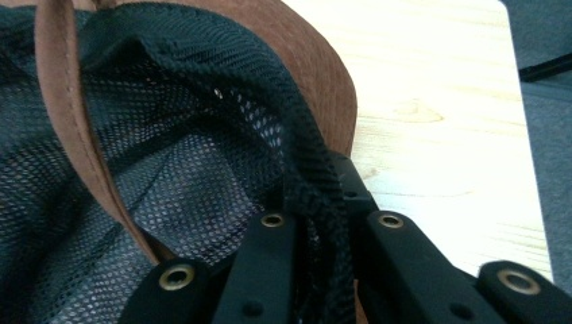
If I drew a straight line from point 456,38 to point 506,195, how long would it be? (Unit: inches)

Straight line: 6.8 inches.

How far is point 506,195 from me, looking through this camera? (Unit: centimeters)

Roughly 20.2 centimeters.

